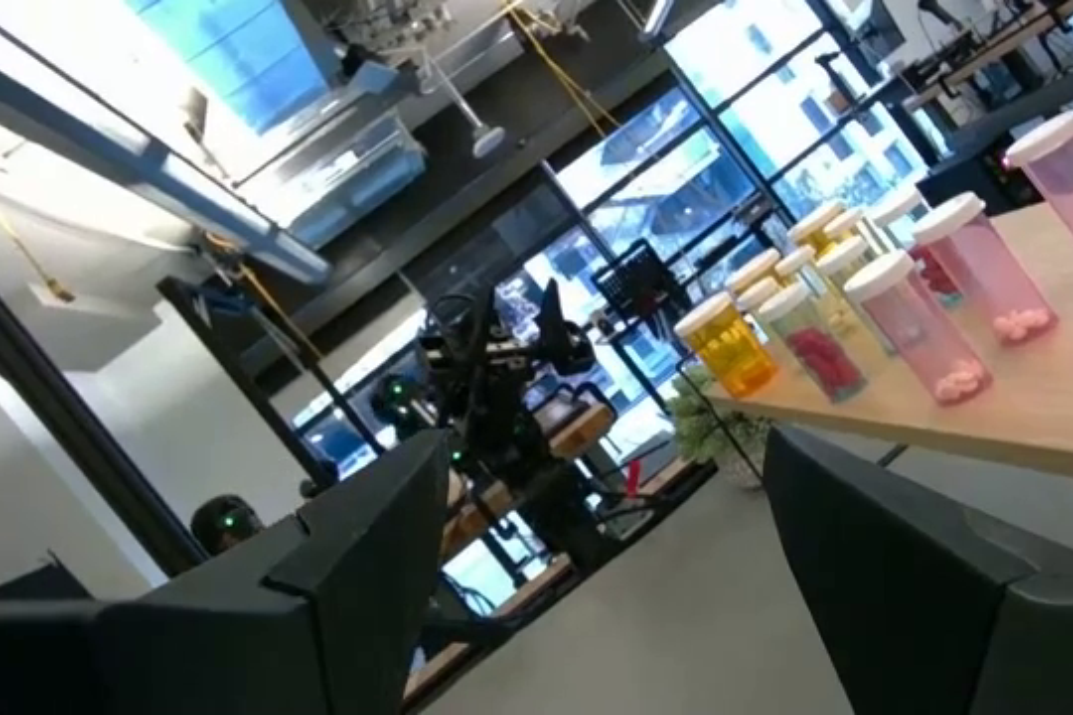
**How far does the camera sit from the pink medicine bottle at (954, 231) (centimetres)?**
From where the picture was taken, the pink medicine bottle at (954, 231) is about 24.8 centimetres away.

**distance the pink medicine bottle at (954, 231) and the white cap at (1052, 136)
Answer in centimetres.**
Between the pink medicine bottle at (954, 231) and the white cap at (1052, 136), the distance is 5.6 centimetres.

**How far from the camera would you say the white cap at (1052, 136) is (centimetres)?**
The white cap at (1052, 136) lies at roughly 25.2 centimetres from the camera.

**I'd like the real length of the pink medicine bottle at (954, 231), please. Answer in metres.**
From one end to the other, the pink medicine bottle at (954, 231) is roughly 0.063 metres.

